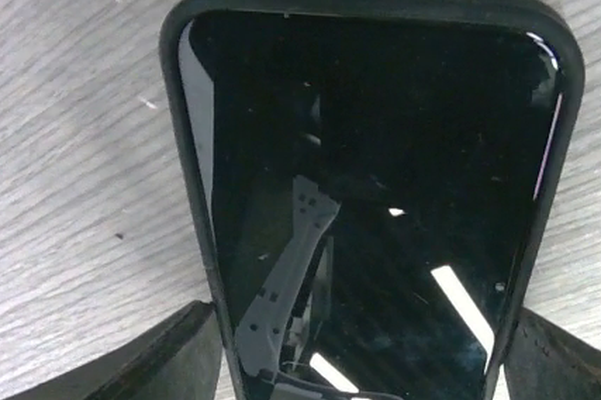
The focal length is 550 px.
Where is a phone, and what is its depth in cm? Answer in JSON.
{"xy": [372, 133], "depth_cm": 10.3}
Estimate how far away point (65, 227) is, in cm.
14.2
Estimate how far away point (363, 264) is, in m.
0.123
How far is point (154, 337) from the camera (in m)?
0.110
